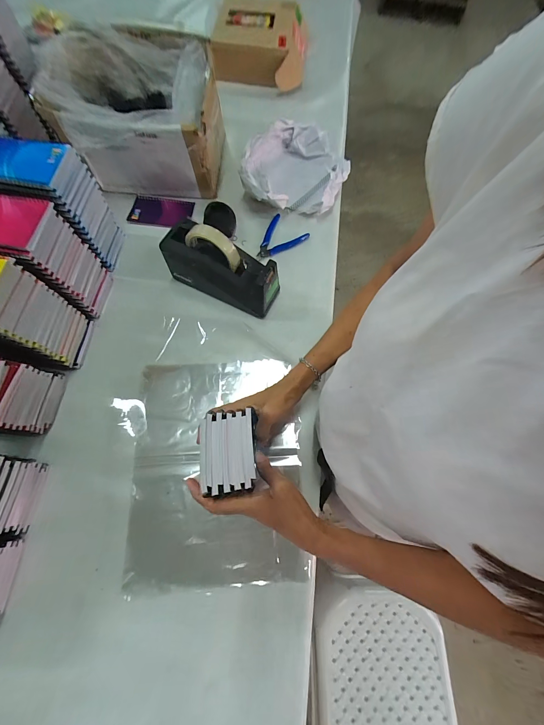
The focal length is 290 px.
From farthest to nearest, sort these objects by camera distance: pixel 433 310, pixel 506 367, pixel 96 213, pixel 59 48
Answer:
pixel 59 48
pixel 96 213
pixel 433 310
pixel 506 367

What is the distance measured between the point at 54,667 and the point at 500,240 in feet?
2.155

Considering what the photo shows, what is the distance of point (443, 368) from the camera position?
0.664 feet

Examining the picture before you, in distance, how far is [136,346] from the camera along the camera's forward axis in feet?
1.711

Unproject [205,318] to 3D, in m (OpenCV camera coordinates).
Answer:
(-0.124, -0.082, 0.539)

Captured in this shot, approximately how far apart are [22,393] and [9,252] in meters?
0.193

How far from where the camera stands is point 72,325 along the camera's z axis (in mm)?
493

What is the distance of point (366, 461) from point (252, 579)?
0.857 ft

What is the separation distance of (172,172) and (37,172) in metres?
0.237

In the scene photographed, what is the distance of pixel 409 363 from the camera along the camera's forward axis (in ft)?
0.730

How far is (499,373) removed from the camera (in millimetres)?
173

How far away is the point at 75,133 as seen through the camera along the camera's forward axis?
0.508 meters

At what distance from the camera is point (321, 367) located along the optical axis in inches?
16.09

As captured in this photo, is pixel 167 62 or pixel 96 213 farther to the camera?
pixel 167 62

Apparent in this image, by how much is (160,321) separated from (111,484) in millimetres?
283

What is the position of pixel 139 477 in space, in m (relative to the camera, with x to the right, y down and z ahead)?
(-0.206, 0.178, 0.449)

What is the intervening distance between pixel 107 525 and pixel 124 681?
0.604ft

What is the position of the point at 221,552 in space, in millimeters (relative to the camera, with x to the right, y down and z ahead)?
(-73, 276, 420)

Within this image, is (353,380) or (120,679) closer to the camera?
(353,380)

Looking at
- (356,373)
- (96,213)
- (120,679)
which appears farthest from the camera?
(96,213)

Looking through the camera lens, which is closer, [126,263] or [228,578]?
[228,578]

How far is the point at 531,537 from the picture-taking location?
16.2cm

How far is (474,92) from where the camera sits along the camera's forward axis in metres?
0.183
